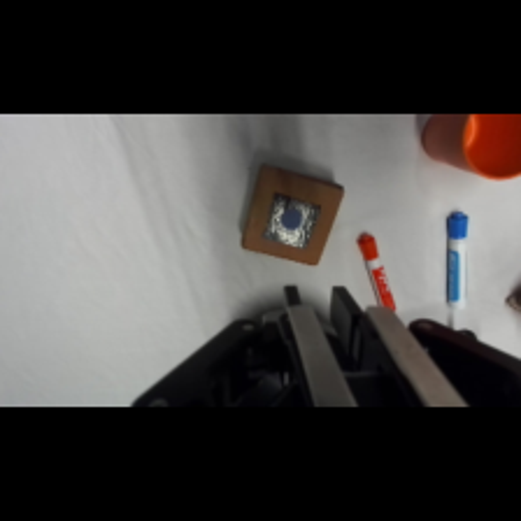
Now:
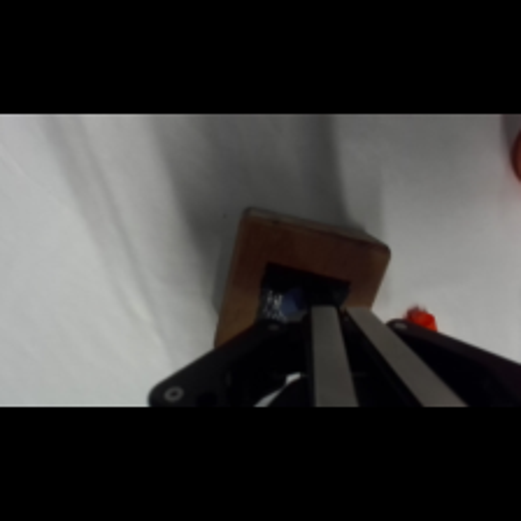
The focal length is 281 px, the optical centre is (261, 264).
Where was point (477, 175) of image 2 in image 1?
[402, 148]
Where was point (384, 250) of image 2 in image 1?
[340, 188]
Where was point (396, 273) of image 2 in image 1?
[352, 209]
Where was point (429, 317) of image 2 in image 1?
[372, 238]
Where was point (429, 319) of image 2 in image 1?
[371, 239]
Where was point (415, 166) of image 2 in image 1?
[364, 141]
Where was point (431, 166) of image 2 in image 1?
[374, 141]
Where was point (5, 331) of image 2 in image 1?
[107, 238]
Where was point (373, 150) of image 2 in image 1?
[339, 130]
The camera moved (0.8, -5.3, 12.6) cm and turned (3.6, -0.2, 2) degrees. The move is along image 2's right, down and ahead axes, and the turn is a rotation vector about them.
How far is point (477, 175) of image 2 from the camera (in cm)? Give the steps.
Match in image 1: (402, 148)
Lens distortion: small
Corrected for the turn = (402, 148) rotated by (-3.6, 0.2, -2) degrees = (396, 163)
Parallax in x = 396 − 477 = -81 px
Pixels from centre = 396 − 261 = 135 px
Depth = (focal length × move right − pixels from centre × move ahead) / parallax = (281 × 0.8 − 135 × 12.6) / (-81) = (224.8 − 1701) / (-81) = -1476.2 / (-81) = 18.2 cm
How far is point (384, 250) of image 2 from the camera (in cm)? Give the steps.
Match in image 1: (340, 188)
Lens distortion: small
Corrected for the turn = (340, 188) rotated by (-3.6, 0.2, -2) degrees = (337, 204)
Parallax in x = 337 − 384 = -47 px
Pixels from centre = 337 − 261 = 76 px
Depth = (focal length × move right − pixels from centre × move ahead) / parallax = (281 × 0.8 − 76 × 12.6) / (-47) = (224.8 − 957.6) / (-47) = -732.8 / (-47) = 15.6 cm
